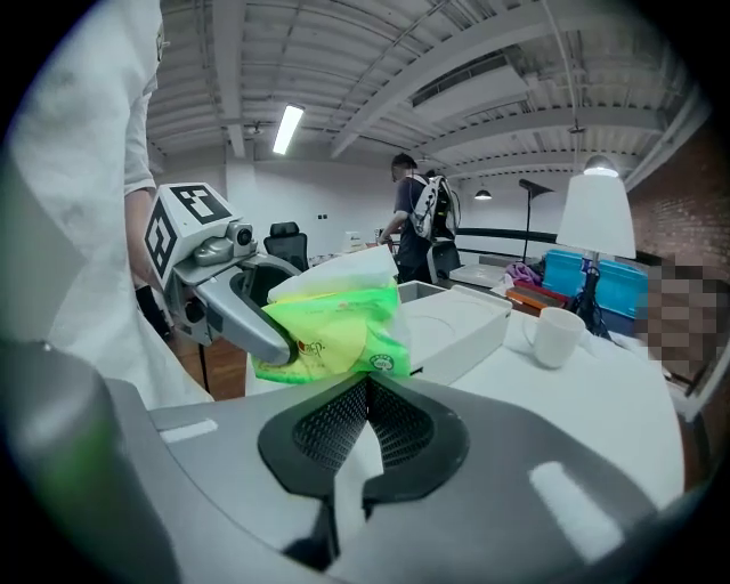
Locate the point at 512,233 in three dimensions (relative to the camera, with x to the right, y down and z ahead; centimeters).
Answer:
(129.9, -48.9, 122.2)

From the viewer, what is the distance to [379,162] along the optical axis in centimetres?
394.2

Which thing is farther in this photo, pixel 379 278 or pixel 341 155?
pixel 341 155

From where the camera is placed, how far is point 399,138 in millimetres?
3148

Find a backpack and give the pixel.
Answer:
(420, 222)

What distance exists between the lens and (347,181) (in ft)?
12.279

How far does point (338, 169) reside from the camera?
358.6cm

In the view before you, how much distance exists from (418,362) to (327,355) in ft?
0.337

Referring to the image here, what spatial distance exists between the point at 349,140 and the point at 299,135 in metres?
1.058

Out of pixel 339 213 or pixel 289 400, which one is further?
pixel 339 213

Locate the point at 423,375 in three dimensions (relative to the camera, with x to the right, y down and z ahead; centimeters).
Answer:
(6.4, 9.9, 17.6)

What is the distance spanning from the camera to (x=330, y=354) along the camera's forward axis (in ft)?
0.361

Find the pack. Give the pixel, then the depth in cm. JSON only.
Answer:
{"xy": [330, 331], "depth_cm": 11.0}

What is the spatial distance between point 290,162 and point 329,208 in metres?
1.361

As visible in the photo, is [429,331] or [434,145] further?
[434,145]

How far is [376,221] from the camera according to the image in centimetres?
423.6

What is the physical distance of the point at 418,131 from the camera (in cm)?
282.7

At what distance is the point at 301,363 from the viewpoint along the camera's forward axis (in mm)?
119

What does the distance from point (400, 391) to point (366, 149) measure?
16.396ft
